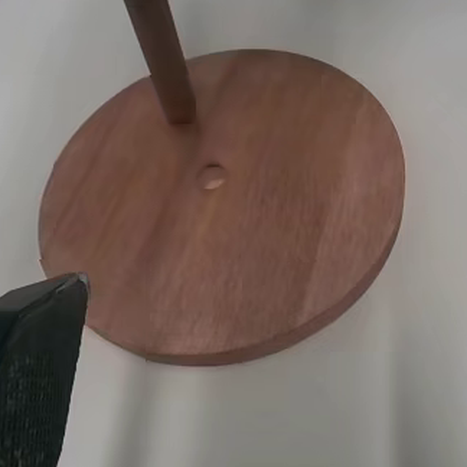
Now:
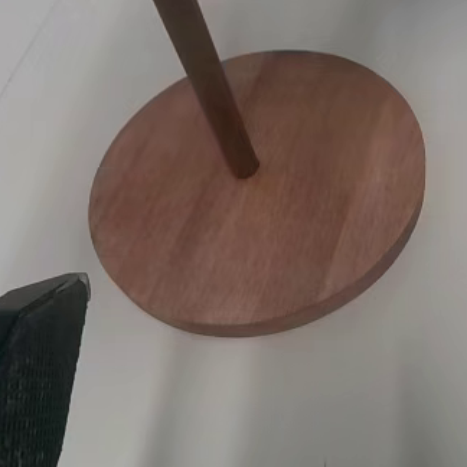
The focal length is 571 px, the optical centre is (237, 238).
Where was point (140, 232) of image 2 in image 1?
[96, 251]
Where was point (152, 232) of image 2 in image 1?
[109, 250]
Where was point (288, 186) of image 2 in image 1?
[259, 198]
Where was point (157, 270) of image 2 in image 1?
[117, 293]
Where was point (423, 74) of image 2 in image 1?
[396, 75]
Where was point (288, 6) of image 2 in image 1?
[251, 3]
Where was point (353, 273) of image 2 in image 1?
[334, 293]
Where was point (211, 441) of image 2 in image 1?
out of view
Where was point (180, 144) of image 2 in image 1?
[139, 152]
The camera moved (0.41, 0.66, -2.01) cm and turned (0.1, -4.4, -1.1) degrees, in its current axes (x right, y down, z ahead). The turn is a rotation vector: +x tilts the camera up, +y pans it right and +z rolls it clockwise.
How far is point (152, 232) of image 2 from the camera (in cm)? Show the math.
Match in image 1: (109, 250)
Lens distortion: small
With the camera's turn undone = (109, 250) rotated by (-0.1, 4.4, 1.1) degrees = (154, 249)
Parallax in y = 249 - 232 = 17 px
Pixels from centre = 249 - 238 = 11 px
Depth = (focal length × move down - pixels from centre × move ahead) / parallax = (571 × 0.66 - 11 × (-2.01)) / 17 = (376.86 - (-22.11)) / 17 = 398.97 / 17 = 23.5 cm
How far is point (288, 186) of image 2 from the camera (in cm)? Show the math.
Match in image 1: (259, 198)
Lens distortion: small
With the camera's turn undone = (259, 198) rotated by (-0.1, 4.4, 1.1) degrees = (304, 200)
Parallax in x = 304 - 288 = 16 px
Pixels from centre = 304 - 237 = 67 px
Depth = (focal length × move right - pixels from centre × move ahead) / parallax = (571 × 0.41 - 67 × (-2.01)) / 16 = (234.11 - (-134.67)) / 16 = 368.78 / 16 = 23.0 cm
